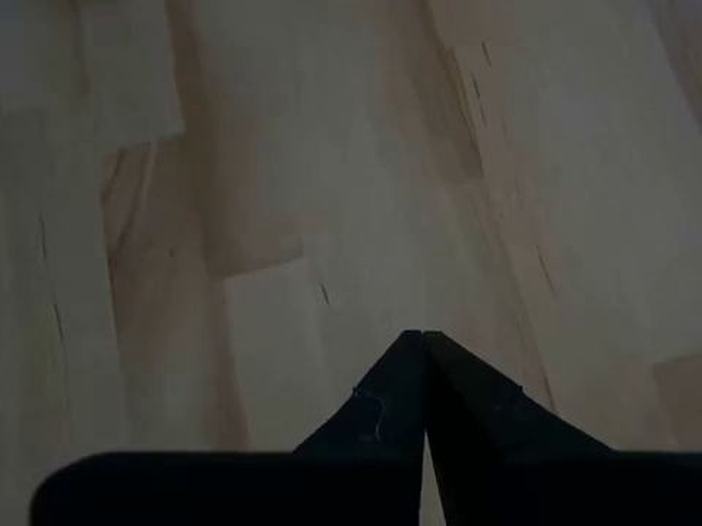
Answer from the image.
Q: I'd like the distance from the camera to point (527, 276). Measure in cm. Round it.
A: 21 cm.
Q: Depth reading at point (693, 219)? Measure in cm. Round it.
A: 21 cm.
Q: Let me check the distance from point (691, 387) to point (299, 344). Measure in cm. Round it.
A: 17 cm.
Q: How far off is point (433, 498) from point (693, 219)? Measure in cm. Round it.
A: 17 cm.
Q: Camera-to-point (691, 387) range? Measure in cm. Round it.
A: 19 cm.
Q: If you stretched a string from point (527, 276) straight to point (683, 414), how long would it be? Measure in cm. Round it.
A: 9 cm.
